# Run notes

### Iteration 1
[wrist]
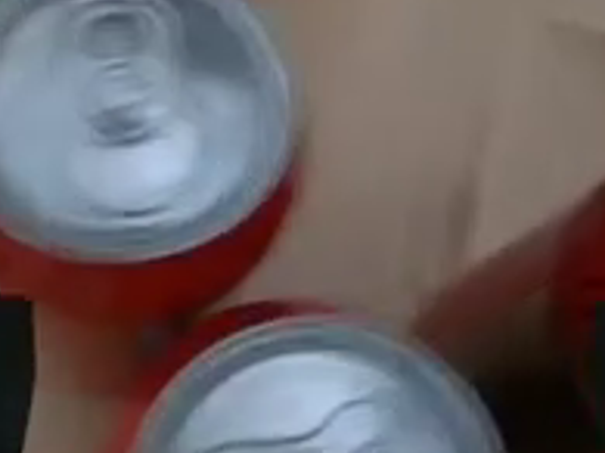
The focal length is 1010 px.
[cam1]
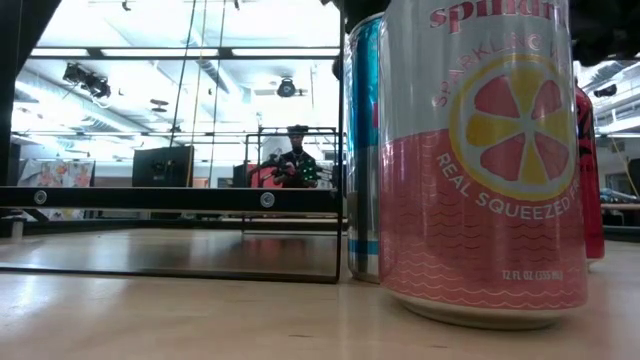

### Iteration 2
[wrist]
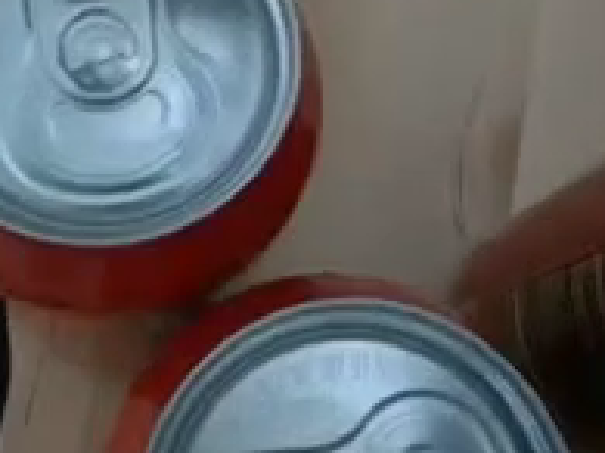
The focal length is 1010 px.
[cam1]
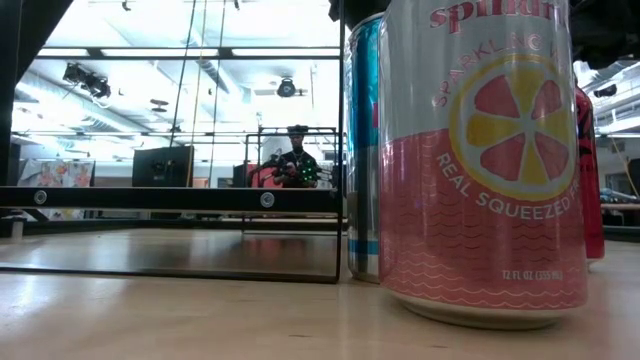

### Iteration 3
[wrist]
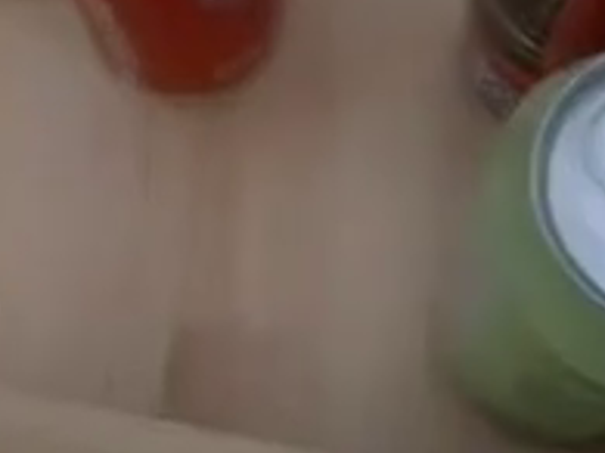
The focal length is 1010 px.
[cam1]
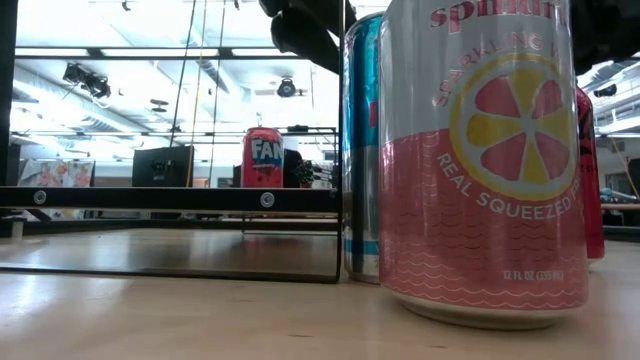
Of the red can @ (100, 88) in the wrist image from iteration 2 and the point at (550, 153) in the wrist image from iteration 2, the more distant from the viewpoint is the point at (550, 153) in the wrist image from iteration 2.
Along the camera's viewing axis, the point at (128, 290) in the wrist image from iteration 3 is 296 millimeters out.
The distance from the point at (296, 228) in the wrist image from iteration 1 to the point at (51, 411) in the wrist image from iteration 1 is 83 millimeters.
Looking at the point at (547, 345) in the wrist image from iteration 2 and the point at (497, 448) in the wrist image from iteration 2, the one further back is the point at (547, 345) in the wrist image from iteration 2.
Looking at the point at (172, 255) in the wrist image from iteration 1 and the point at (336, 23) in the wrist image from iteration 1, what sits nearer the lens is the point at (172, 255) in the wrist image from iteration 1.
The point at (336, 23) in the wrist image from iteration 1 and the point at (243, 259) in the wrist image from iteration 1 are 157 millimeters apart.
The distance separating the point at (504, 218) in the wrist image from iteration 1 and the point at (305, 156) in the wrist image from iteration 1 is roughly 60 millimeters.
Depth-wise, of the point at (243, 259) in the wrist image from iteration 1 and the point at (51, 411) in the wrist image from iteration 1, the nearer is the point at (243, 259) in the wrist image from iteration 1.
